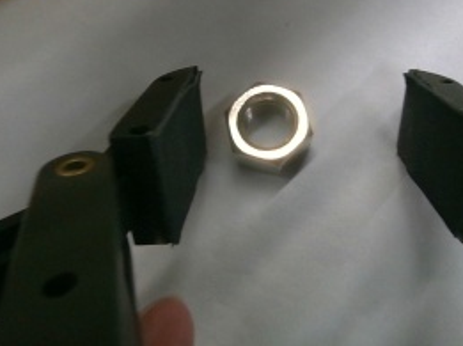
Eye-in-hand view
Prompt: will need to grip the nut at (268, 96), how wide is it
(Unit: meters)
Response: 0.020 m

